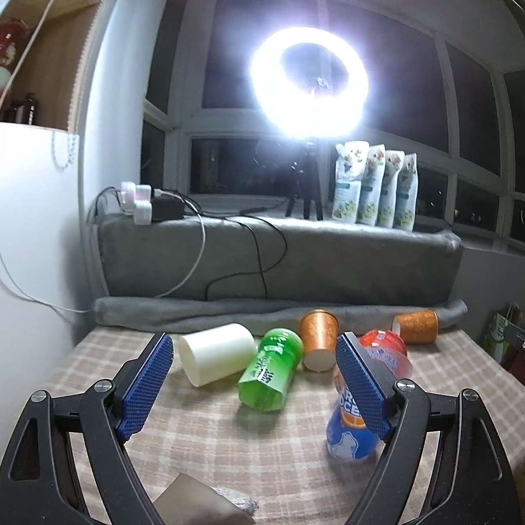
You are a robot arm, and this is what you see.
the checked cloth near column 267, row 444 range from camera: 23 cm.
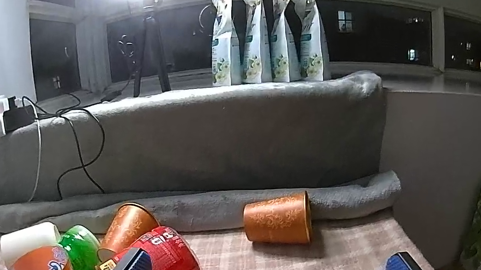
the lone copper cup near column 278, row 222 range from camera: 35 cm.
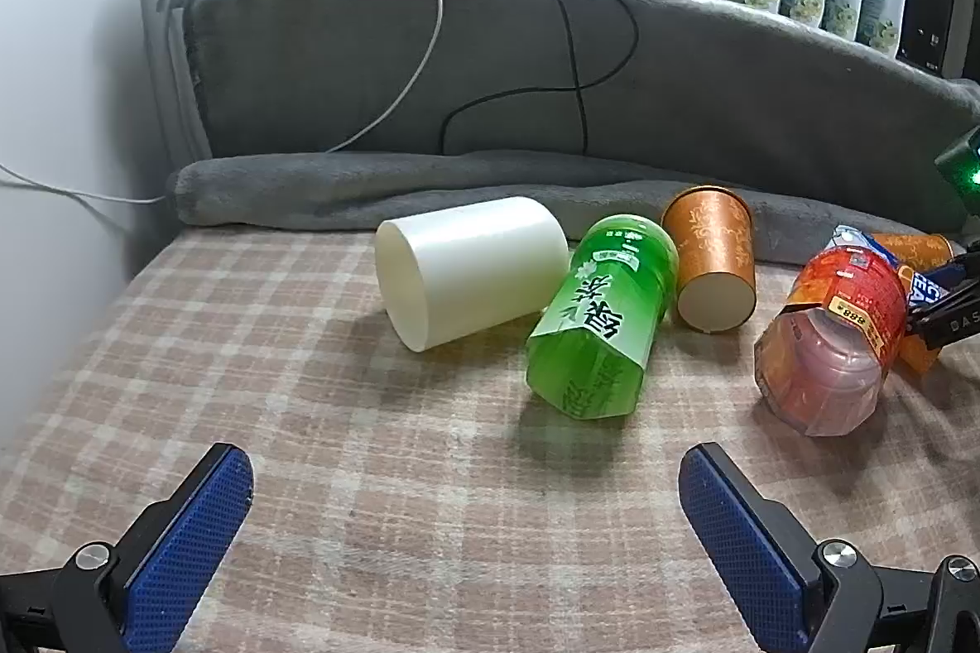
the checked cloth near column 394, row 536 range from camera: 19 cm.
